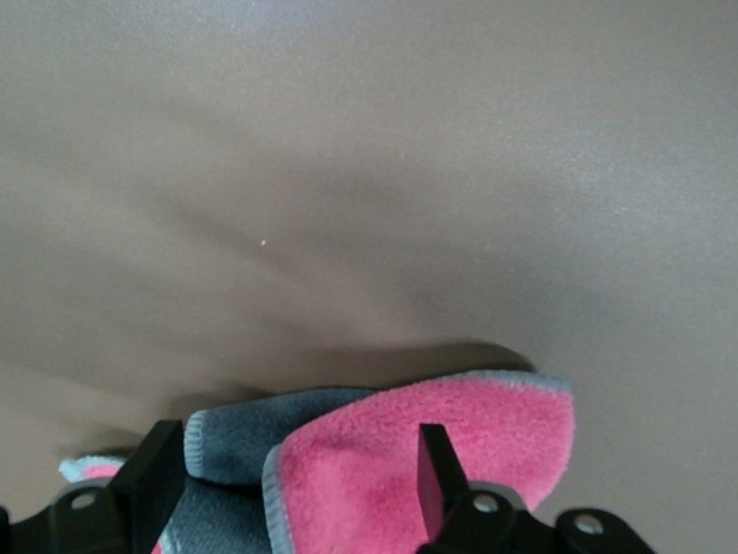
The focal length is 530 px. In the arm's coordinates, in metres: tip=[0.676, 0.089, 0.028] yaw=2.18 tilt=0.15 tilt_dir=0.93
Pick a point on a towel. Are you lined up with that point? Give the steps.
Towel: pixel (340, 491)
Spot straight below the gripper: (304, 443)
Error right in the image ≈ 0.011 m
Error up in the image ≈ -0.012 m
Image right, in the arm's axes = (cos(yaw), sin(yaw)) = (cos(2.18), sin(2.18)) = (-0.572, 0.820)
Image up, in the arm's axes = (-sin(yaw), cos(yaw)) = (-0.820, -0.572)
Move = error right × image right + error up × image up = 0.011 × (-0.572, 0.820) + (-0.012) × (-0.820, -0.572) = (0.004, 0.016) m
New position = tip + move = (0.676, 0.089) + (0.004, 0.016) = (0.680, 0.105) m
Distance to move = √(0.004² + 0.016²) = 0.016 m
Lined up (within 0.02 m)? 0.016 < 0.02, so yes
